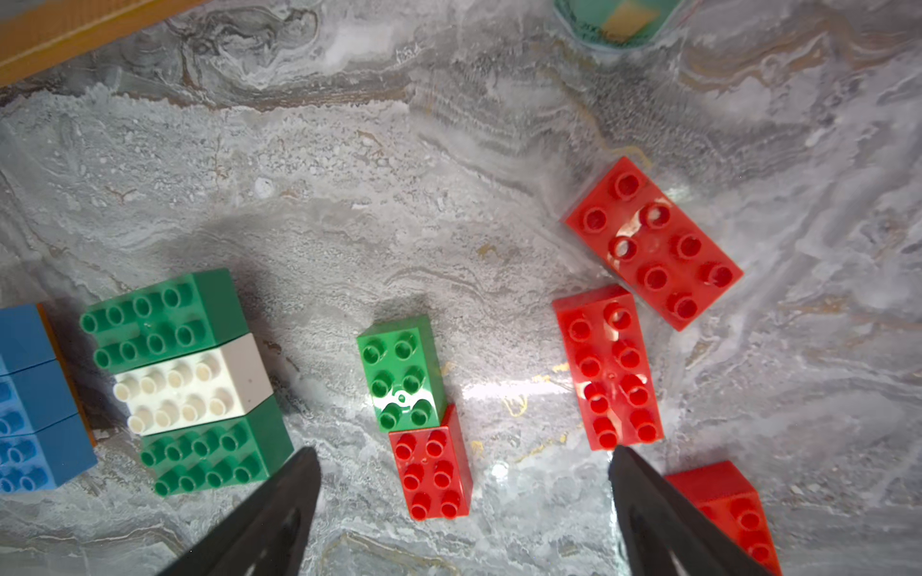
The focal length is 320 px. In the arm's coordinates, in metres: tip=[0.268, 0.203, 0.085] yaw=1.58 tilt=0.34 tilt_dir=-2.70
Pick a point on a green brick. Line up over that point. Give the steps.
Green brick: at (401, 373)
Going straight down, the gripper lands at: (485, 363)
Gap right in the picture ≈ -0.038 m
Gap up in the picture ≈ 0.001 m
Picture right, in the arm's axes = (cos(yaw), sin(yaw)) = (cos(1.58), sin(1.58)) = (-0.009, 1.000)
Picture up, in the arm's axes = (-sin(yaw), cos(yaw)) = (-1.000, -0.009)
Move = gap right × picture right + gap up × picture up = -0.038 × (-0.009, 1.000) + 0.001 × (-1.000, -0.009) = (-0.001, -0.038) m
New position = tip + move = (0.268, 0.203) + (-0.001, -0.038) = (0.267, 0.165) m
Distance to move = √((-0.001)² + (-0.038)²) = 0.038 m
Lined up to begin with (within 0.02 m)? 0.038 ≥ 0.02, so no
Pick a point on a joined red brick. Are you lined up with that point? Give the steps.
Joined red brick: at (431, 468)
Going straight down, the gripper lands at: (485, 363)
Gap right in the picture ≈ -0.025 m
Gap up in the picture ≈ -0.047 m
Picture right, in the arm's axes = (cos(yaw), sin(yaw)) = (cos(1.58), sin(1.58)) = (-0.009, 1.000)
Picture up, in the arm's axes = (-sin(yaw), cos(yaw)) = (-1.000, -0.009)
Move = gap right × picture right + gap up × picture up = -0.025 × (-0.009, 1.000) + (-0.047) × (-1.000, -0.009) = (0.047, -0.025) m
New position = tip + move = (0.268, 0.203) + (0.047, -0.025) = (0.315, 0.178) m
Distance to move = √(0.047² + (-0.025)²) = 0.053 m
Lined up (within 0.02 m)? 0.053 ≥ 0.02, so no
